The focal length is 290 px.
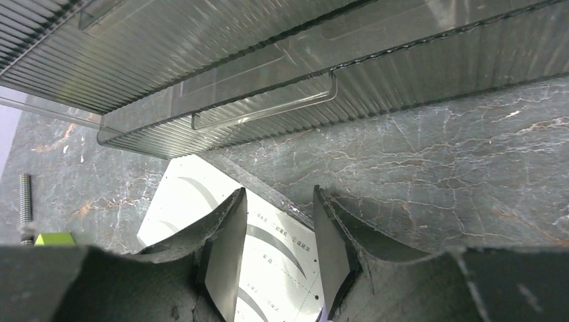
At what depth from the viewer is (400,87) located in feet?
0.371

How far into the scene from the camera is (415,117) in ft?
0.448

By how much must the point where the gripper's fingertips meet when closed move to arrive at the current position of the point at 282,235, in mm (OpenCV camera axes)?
(1, 24, 12)

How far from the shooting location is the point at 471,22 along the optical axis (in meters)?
0.079

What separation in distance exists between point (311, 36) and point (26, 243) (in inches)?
15.68

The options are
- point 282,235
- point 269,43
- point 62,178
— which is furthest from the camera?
point 62,178

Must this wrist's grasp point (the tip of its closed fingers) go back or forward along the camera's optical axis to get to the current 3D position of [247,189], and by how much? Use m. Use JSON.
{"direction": "forward", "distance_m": 0.031}

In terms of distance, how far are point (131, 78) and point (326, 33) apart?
0.297 feet

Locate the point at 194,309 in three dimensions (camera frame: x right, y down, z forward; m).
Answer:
(-0.019, 0.032, 0.062)

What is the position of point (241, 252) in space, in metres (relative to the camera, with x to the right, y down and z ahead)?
(-0.017, 0.037, 0.117)

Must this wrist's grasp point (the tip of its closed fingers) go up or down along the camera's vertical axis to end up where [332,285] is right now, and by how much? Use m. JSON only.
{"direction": "down", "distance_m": 0.021}

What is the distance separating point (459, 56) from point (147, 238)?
0.739 ft

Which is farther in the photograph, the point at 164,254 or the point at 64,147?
the point at 64,147

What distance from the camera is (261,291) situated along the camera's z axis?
162mm

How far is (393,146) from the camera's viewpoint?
0.457 feet

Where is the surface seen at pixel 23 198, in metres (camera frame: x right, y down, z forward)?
(-0.318, 0.044, 0.352)

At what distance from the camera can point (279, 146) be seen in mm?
174

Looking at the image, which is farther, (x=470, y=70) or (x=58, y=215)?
(x=58, y=215)

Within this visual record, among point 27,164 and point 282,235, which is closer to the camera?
point 282,235

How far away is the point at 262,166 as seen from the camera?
178mm

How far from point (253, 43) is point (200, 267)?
8.6cm

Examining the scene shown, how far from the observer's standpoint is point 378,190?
0.139 meters

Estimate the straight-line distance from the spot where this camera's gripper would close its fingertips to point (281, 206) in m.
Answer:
0.018

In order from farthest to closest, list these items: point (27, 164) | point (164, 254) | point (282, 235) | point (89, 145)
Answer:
point (27, 164) > point (89, 145) > point (282, 235) > point (164, 254)

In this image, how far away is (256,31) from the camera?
10.6 cm

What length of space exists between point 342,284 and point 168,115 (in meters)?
0.115

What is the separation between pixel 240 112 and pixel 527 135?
0.382ft
